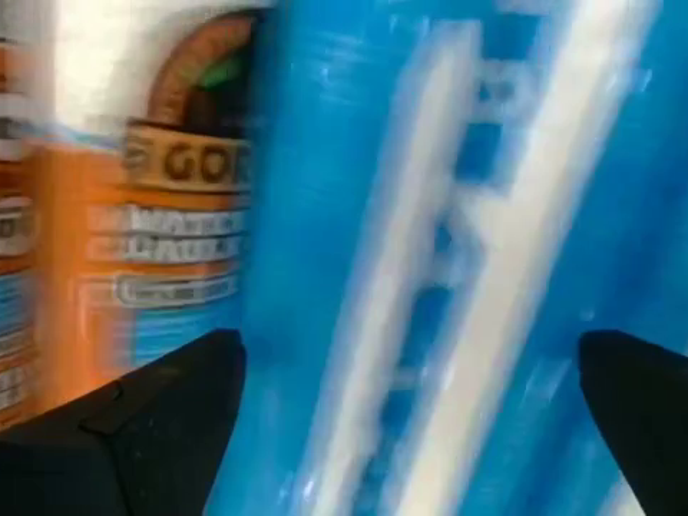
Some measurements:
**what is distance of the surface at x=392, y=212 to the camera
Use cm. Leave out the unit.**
10.4

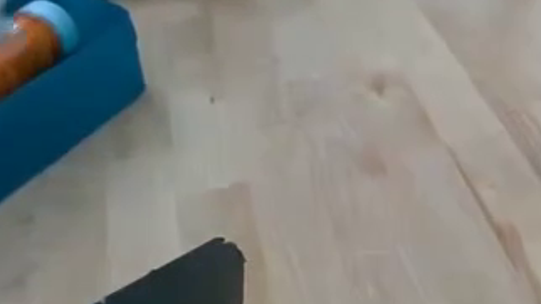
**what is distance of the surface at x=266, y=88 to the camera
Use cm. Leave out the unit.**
44.4

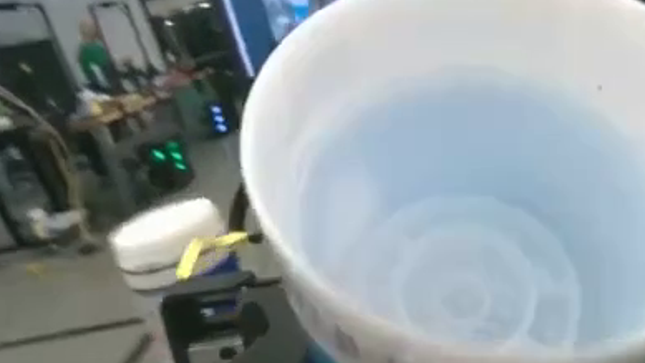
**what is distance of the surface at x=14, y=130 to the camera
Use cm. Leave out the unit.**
409.0

